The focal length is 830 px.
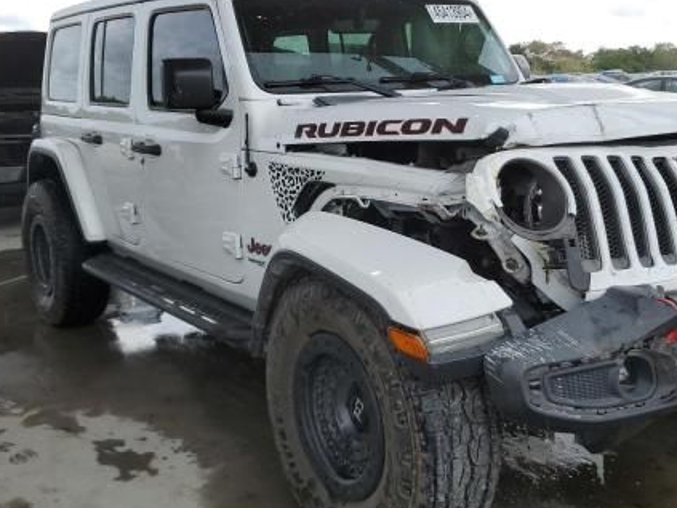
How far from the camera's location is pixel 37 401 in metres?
4.20

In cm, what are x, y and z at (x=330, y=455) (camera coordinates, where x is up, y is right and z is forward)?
(-67, -2, 281)

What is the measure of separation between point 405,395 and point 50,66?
13.6 ft

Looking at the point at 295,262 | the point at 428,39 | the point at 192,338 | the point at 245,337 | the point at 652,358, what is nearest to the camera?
the point at 652,358

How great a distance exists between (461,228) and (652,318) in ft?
2.43

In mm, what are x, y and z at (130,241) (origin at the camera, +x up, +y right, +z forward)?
(71, -1111, 4537)

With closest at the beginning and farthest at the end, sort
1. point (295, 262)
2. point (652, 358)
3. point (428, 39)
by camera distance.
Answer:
point (652, 358), point (295, 262), point (428, 39)

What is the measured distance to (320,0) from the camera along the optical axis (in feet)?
12.3

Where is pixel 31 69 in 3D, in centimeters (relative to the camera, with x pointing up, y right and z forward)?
(208, -345, 954)

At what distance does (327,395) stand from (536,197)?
950 mm

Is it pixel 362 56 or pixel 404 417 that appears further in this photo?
pixel 362 56

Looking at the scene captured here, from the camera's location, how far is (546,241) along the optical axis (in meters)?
2.41

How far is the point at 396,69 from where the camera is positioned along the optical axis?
3.69 m

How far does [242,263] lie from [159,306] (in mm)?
595

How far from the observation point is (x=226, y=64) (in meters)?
3.46

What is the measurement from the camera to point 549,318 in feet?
8.24

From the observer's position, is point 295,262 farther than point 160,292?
No

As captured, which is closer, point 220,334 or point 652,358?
point 652,358

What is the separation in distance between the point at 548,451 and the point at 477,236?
1.42 meters

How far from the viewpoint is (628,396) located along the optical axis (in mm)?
2218

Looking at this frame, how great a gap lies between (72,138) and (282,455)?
9.35ft

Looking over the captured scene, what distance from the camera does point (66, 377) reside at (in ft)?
14.8

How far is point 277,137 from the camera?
320 cm
